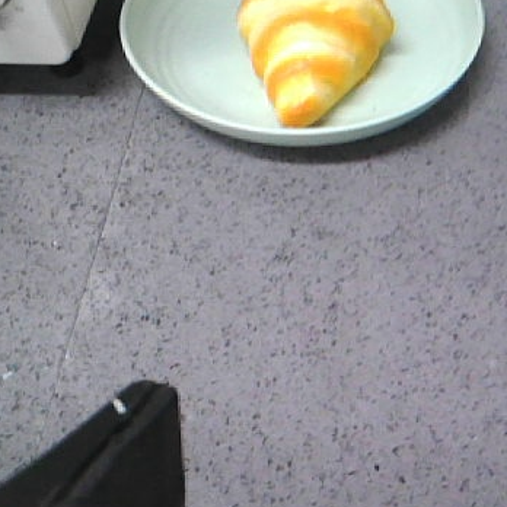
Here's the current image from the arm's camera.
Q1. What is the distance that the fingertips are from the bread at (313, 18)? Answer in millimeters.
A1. 283 millimeters

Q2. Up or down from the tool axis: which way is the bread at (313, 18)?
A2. up

